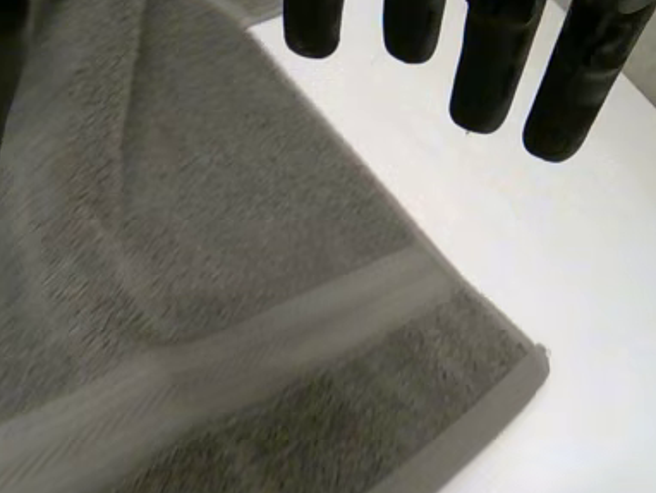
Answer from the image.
How much distance separates the camera from the spot at pixel (x=632, y=129)?
a) 15.4 in b) 5.3 in c) 9.0 in d) 26.4 in
d)
distance from camera to the spot at pixel (x=203, y=316)?
a) 7.9 in b) 11.4 in c) 5.5 in
b)
Does the spot at pixel (x=382, y=79) fall at a range of less than 39 in from the camera?
a) No b) Yes
b)
Is the spot at pixel (x=454, y=407) located more distant from the camera compared to the spot at pixel (x=151, y=371)?
a) No b) Yes
b)
